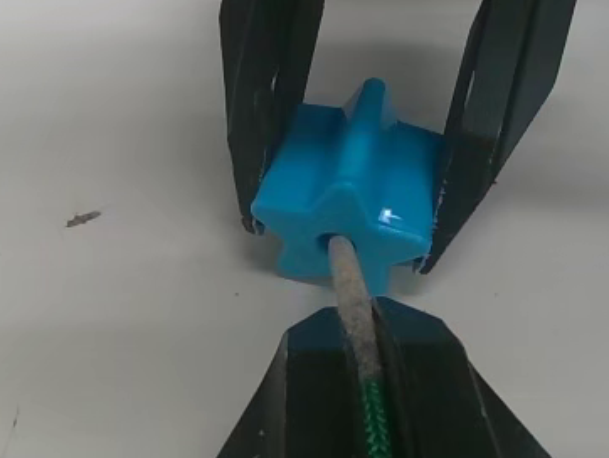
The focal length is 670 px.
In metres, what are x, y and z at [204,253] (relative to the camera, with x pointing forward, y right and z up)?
(0.150, -0.023, -0.006)

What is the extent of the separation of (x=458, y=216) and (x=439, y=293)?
1.00 inches

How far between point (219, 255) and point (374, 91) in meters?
0.049

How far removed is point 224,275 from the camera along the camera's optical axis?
147 mm

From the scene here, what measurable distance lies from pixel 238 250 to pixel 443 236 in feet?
0.160

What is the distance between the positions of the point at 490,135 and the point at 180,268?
0.072 metres

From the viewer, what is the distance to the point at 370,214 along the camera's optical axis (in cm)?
11.9

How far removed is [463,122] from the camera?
11.9cm

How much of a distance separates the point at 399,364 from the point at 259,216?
5.9 centimetres

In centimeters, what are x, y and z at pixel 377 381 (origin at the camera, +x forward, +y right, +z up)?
(7.8, 0.9, -1.8)

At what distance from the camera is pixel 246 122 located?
12.8 centimetres

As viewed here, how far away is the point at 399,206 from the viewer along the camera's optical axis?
0.404ft

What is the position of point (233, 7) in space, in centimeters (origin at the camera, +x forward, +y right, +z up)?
(12.7, -1.4, 4.2)

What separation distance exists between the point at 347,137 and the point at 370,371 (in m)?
0.060

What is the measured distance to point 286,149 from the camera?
0.135m

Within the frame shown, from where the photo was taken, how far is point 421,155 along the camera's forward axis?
0.439 ft

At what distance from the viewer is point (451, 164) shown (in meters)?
0.121

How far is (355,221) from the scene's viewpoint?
12.0 cm
